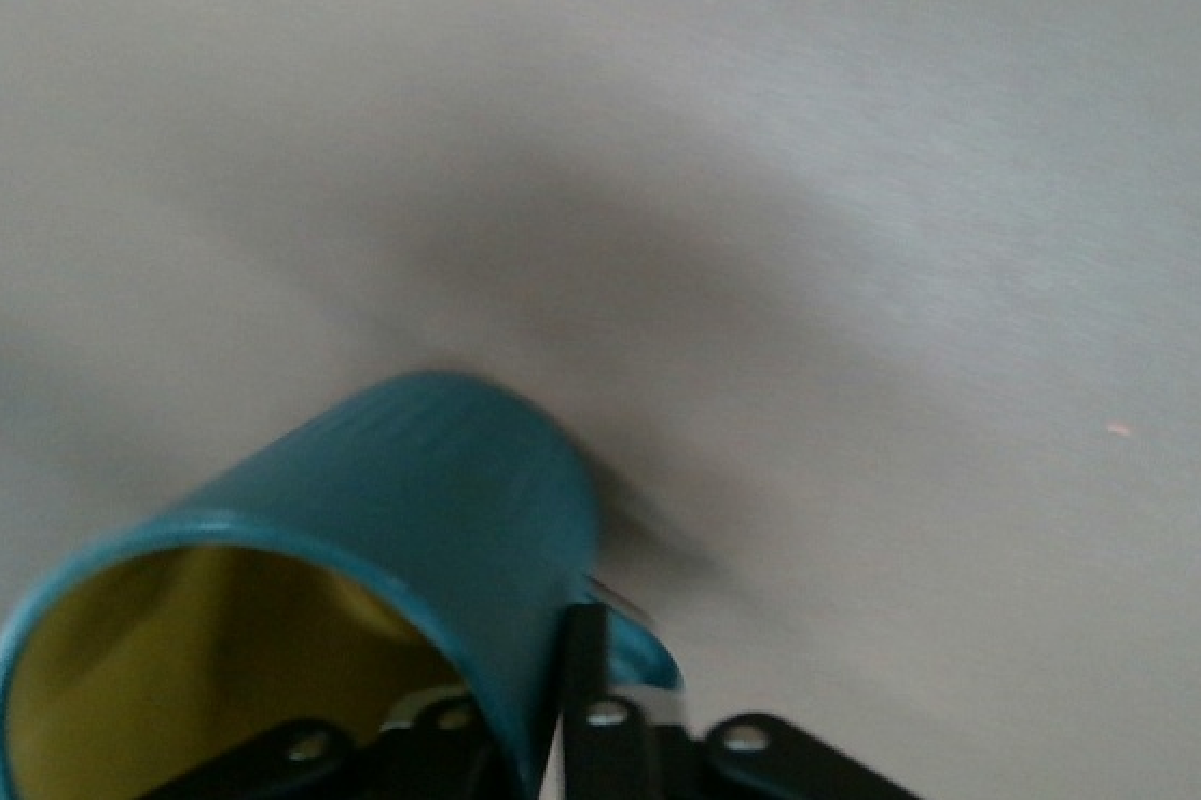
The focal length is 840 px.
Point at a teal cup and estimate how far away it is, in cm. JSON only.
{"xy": [395, 553], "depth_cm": 12.1}
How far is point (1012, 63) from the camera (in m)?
0.17
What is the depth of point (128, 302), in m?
0.20
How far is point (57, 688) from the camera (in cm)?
13.6
